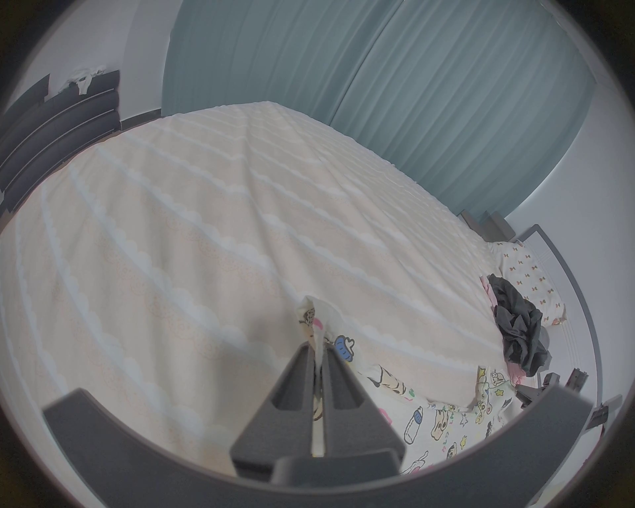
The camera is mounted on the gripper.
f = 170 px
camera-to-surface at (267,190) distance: 25.7 centimetres
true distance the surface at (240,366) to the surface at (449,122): 148.0 centimetres
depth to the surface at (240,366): 11.6 centimetres
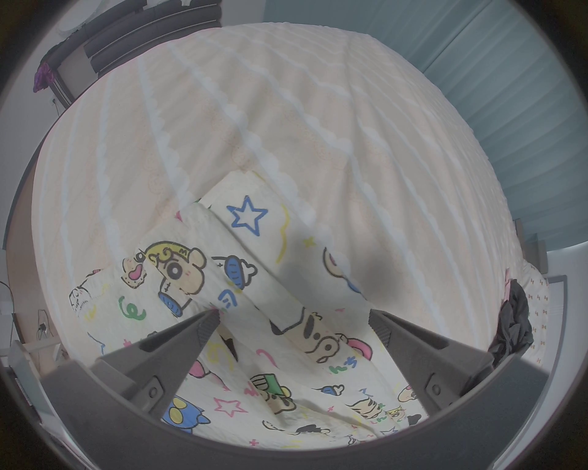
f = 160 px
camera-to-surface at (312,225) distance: 12.8 centimetres
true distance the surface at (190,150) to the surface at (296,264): 13.9 centimetres
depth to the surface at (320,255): 10.4 centimetres
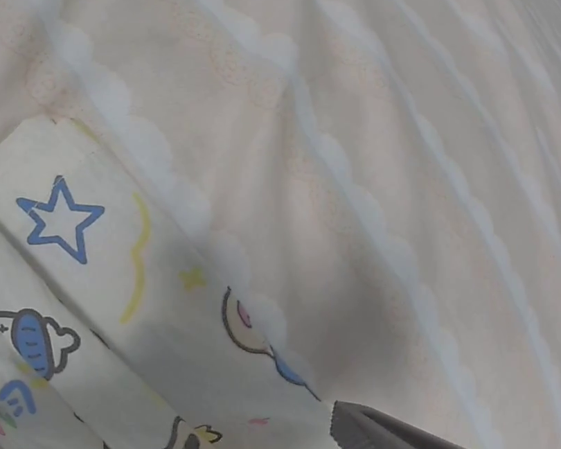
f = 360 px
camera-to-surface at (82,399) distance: 8.1 centimetres
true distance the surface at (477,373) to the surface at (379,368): 8.1 centimetres
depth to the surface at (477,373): 19.8 centimetres
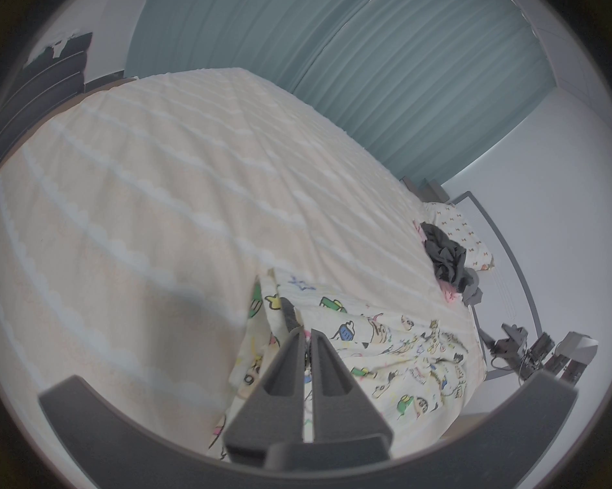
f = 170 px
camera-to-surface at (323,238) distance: 27.2 centimetres
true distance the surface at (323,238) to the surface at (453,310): 72.9 centimetres
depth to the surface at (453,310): 54.6 centimetres
